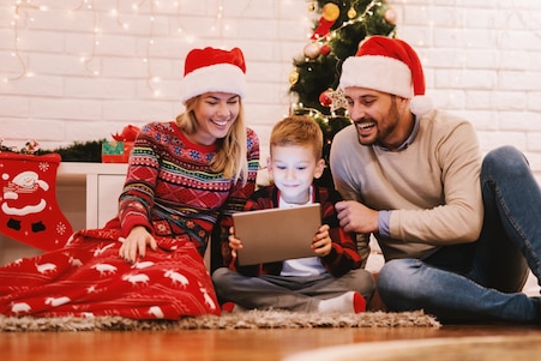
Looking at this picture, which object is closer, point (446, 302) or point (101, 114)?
point (446, 302)

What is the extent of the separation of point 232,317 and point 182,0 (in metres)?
1.77

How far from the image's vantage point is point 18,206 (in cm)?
261

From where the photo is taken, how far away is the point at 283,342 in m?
1.35

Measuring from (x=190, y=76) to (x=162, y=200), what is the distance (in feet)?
1.22

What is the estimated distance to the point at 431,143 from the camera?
2041mm

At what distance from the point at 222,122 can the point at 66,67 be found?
1.20 m

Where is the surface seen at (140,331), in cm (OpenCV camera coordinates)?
(-26, 30, 161)

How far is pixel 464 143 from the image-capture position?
1994mm

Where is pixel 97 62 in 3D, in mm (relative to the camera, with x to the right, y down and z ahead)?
(-679, -462, 3119)

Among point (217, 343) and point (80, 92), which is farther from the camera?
point (80, 92)

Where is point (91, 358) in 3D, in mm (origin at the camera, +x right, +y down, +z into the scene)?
(-255, 253, 1141)

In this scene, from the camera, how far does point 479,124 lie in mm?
3284

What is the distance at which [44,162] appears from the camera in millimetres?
2637

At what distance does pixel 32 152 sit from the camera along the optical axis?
9.12 feet

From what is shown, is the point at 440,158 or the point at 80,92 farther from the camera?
the point at 80,92

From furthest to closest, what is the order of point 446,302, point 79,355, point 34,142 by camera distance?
point 34,142
point 446,302
point 79,355

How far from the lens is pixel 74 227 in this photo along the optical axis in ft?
10.1

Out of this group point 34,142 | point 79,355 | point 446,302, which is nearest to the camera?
point 79,355

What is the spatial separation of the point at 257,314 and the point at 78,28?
175 centimetres

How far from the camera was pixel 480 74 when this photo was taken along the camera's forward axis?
330 cm

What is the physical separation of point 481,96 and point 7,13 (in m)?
1.94

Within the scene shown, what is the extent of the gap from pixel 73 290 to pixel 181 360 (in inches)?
29.8
